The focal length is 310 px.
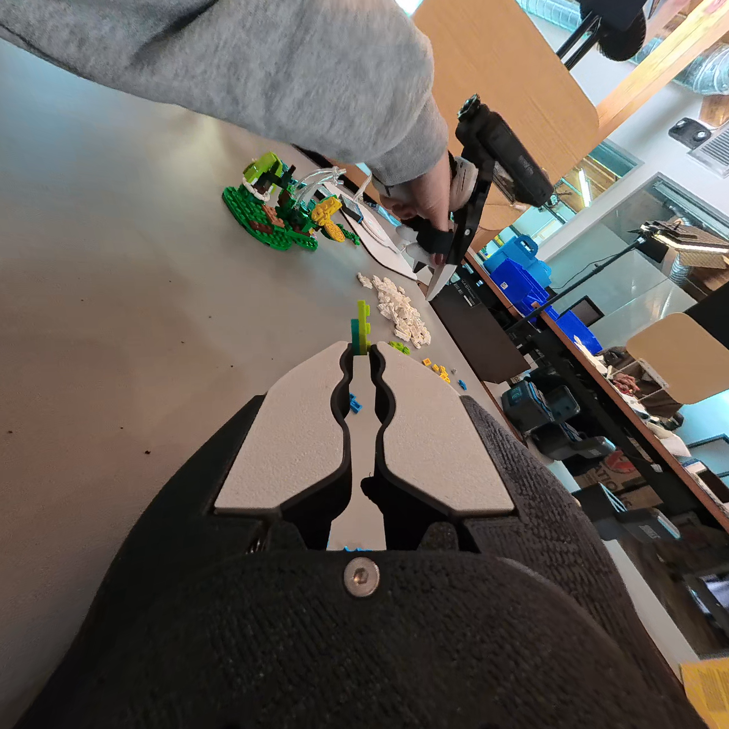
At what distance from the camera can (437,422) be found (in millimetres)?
85

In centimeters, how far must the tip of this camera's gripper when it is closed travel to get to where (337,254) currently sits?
29.7

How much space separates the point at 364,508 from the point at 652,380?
5.543ft

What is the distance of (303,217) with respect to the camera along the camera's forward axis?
32.4cm

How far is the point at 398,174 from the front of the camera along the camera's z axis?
27.7 cm

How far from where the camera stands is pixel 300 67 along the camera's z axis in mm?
182

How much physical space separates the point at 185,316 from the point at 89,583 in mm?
126

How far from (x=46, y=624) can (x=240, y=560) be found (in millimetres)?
79

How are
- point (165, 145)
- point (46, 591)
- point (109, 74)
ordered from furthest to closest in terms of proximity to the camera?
point (165, 145), point (109, 74), point (46, 591)

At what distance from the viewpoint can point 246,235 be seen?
0.27m

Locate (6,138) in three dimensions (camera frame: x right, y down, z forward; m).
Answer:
(-0.190, -0.120, 0.162)

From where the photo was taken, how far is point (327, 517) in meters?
0.07

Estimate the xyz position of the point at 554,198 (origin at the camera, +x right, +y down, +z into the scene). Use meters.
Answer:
(2.380, -2.085, 3.830)

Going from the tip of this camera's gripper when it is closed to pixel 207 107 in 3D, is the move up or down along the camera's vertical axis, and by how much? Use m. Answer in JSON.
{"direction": "up", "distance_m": 0.146}

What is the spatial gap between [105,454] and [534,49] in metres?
0.72

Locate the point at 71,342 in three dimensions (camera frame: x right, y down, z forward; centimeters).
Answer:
(-12.1, -0.9, 12.6)

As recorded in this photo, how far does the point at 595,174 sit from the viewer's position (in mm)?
3619

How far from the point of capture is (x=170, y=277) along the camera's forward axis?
18.4 cm

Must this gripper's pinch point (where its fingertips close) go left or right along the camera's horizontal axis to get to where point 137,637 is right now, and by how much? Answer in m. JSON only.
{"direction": "left", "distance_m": 0.032}

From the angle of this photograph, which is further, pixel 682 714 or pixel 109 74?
pixel 109 74

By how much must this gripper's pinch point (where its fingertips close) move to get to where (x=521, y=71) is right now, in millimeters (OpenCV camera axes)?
(244, -445, 329)

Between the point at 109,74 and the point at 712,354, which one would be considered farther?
the point at 712,354

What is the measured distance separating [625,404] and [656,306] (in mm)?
2507

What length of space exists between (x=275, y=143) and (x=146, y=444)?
56.2cm

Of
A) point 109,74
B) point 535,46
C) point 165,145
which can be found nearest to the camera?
point 109,74

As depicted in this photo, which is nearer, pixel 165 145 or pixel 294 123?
pixel 294 123

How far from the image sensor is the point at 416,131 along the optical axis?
0.25 m
